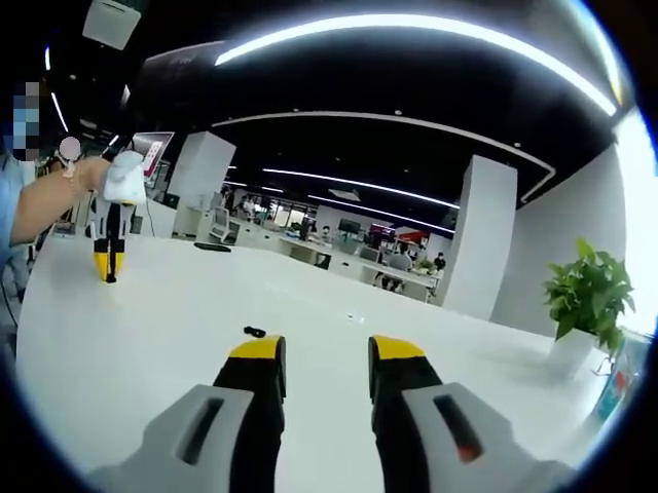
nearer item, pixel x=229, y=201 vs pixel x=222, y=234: Pixel x=222, y=234.
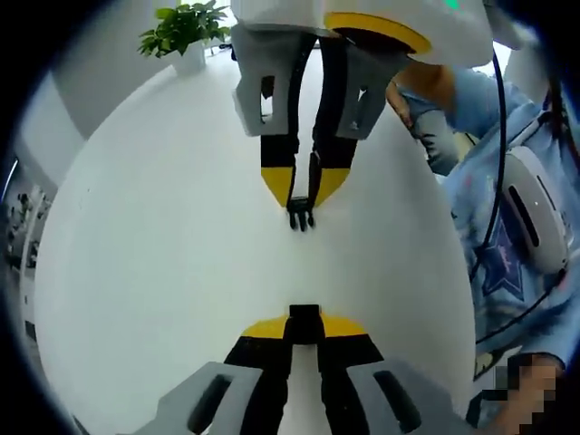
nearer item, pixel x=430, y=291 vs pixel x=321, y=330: Pixel x=321, y=330.
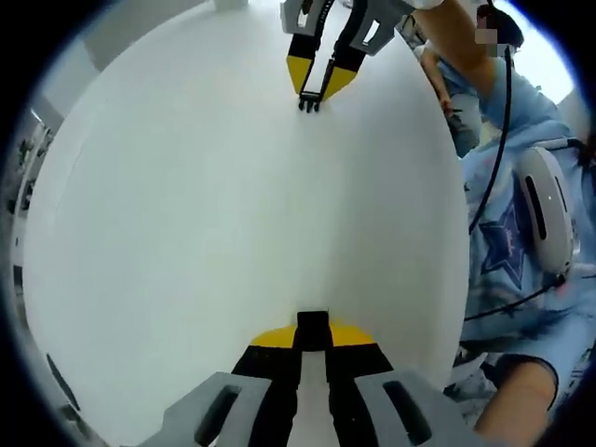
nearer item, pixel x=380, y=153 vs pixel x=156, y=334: Pixel x=156, y=334.
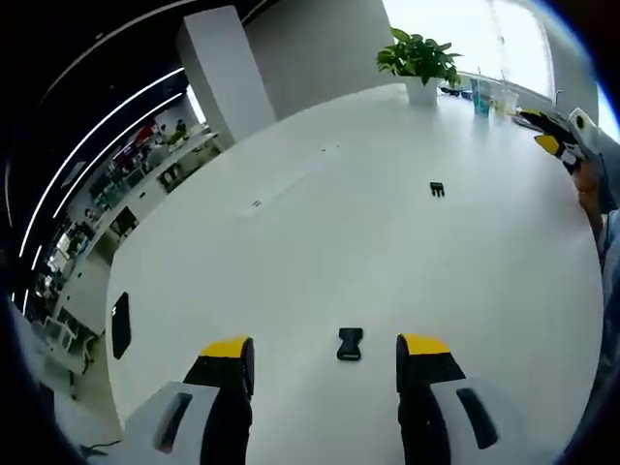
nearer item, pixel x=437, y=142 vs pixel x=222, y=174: Pixel x=437, y=142.
